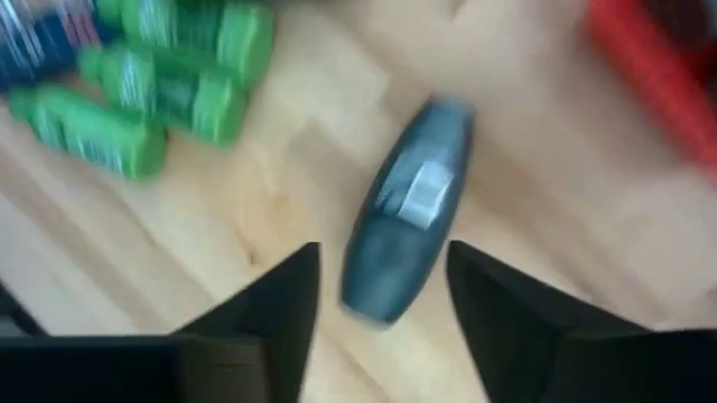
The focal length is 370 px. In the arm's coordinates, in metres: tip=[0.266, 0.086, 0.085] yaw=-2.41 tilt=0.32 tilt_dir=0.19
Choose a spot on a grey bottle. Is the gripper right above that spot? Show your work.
Grey bottle: pixel (406, 213)
Going straight down, the gripper lands at: (415, 218)
Error right in the picture ≈ -0.004 m
Error up in the picture ≈ 0.003 m
Picture right, in the arm's axes = (cos(yaw), sin(yaw)) = (cos(-2.41), sin(-2.41)) = (-0.744, -0.668)
Picture up, in the arm's axes = (-sin(yaw), cos(yaw)) = (0.668, -0.744)
Move = error right * picture right + error up * picture up = -0.004 * (-0.744, -0.668) + 0.003 * (0.668, -0.744) = (0.005, 0.000) m
Goal = tip + move = (0.266, 0.086) + (0.005, 0.000) = (0.271, 0.086) m
Length of the move = sqrt(0.005^2 + 0.000^2) = 0.005 m
Lined up (within 0.02 m)? 0.005 < 0.02, so yes
